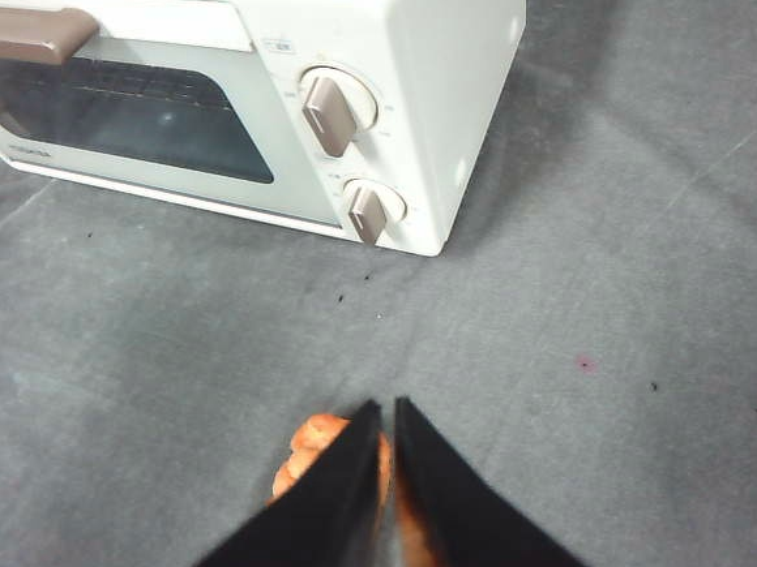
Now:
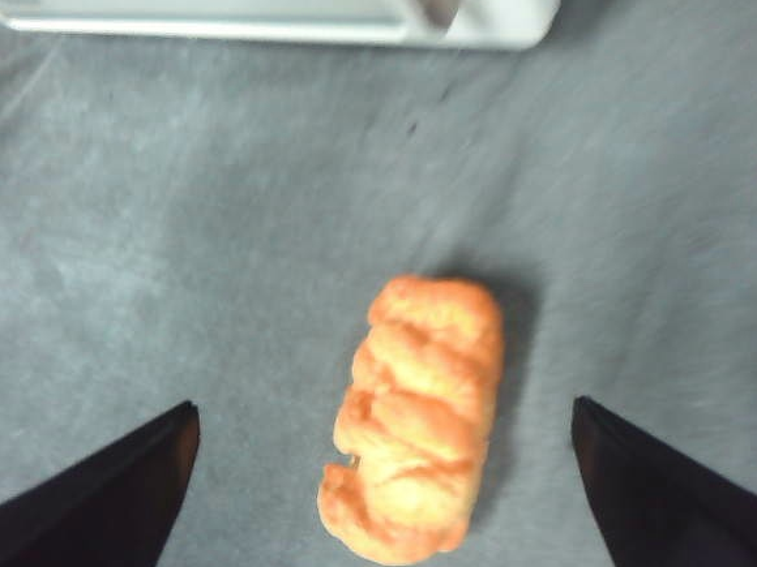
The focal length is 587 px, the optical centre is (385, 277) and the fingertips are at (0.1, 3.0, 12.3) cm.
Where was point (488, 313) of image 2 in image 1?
[383, 448]
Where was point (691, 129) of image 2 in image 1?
[531, 328]
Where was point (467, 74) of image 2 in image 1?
[385, 265]
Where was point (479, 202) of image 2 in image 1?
[384, 361]
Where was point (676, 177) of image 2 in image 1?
[520, 360]
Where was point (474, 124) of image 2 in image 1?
[386, 302]
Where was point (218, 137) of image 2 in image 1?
[181, 283]
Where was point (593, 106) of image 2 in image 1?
[469, 302]
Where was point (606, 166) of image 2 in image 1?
[474, 346]
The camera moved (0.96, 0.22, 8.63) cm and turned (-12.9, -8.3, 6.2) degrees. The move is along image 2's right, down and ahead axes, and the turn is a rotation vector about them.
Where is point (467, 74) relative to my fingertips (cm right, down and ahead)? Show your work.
Same point in image 1: (385, 265)
Lens distortion: small
Corrected for the turn = (385, 265) rotated by (12.9, 8.3, -6.2) degrees = (463, 124)
Disparity in y = 124 - 74 = 50 px
Pixels from centre = 124 - 277 = -153 px
Depth = (focal length * move down - pixels from centre * move ahead) / disparity = (587 * 0.22 - (-153) * 8.63) / 50 = (129.14 - (-1320.39)) / 50 = 1449.53 / 50 = 29.0 cm
Right of the camera = (x - centre x) * depth / focal length = (467 - 385) * 29.0 / 587 = 4.1 cm
Down from the camera = (y - centre y) * depth / focal length = (74 - 277) * 29.0 / 587 = -10.0 cm
From the fingertips = (right, down, depth) - fingertips = (4.1, -10.0, 29.0) - (0.1, 3.0, 12.3) = (4.0, -13.0, 16.7) cm
Would closing now pinch that exact spot? no
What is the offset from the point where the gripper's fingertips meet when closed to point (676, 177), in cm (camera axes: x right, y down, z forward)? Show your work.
Same point in image 1: (520, 360)
Lens distortion: small
Corrected for the turn = (520, 360) rotated by (12.9, 8.3, -6.2) degrees = (614, 207)
Disparity in x = 614 - 676 = -62 px
Pixels from centre = 614 - 385 = 229 px
Depth = (focal length * move right - pixels from centre * move ahead) / disparity = (587 * 0.96 - 229 * 8.63) / (-62) = (563.52 - 1976.27) / (-62) = -1412.75 / (-62) = 22.8 cm
Right of the camera = (x - centre x) * depth / focal length = (676 - 385) * 22.8 / 587 = 11.3 cm
Down from the camera = (y - centre y) * depth / focal length = (177 - 277) * 22.8 / 587 = -3.9 cm
From the fingertips = (right, down, depth) - fingertips = (11.3, -3.9, 22.8) - (0.1, 3.0, 12.3) = (11.2, -6.9, 10.5) cm
Would closing now pinch that exact spot? no
